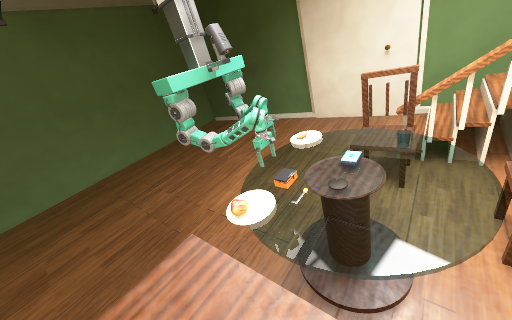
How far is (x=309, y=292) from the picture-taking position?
1.394m

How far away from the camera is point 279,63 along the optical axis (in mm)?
4318

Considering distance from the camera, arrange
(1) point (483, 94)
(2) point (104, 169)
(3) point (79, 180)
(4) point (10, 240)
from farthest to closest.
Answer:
1. (2) point (104, 169)
2. (3) point (79, 180)
3. (4) point (10, 240)
4. (1) point (483, 94)

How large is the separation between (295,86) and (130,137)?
393.9cm

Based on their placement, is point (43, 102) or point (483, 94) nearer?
point (483, 94)

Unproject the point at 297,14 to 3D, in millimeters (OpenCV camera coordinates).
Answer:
(733, -2569, 3640)

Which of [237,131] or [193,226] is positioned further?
[193,226]

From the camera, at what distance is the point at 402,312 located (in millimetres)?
1172

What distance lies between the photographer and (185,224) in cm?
238.1

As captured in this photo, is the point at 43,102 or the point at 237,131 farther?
the point at 43,102

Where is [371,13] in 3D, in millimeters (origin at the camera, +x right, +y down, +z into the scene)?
(1629, -2066, 2907)

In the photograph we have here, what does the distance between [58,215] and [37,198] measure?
2.383 feet

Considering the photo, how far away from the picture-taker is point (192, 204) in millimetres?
2702

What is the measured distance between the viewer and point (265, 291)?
0.542m

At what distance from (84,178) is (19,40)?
253.9 cm

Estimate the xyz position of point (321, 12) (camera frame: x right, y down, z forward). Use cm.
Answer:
(103.5, -233.1, 325.8)

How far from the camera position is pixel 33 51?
11.660ft

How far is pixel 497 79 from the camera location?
2118 mm

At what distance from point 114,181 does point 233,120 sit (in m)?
3.195

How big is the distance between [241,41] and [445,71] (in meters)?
3.705

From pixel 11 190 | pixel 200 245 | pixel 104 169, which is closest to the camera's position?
pixel 200 245

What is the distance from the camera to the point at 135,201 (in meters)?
3.200

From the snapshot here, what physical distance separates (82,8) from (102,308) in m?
5.160
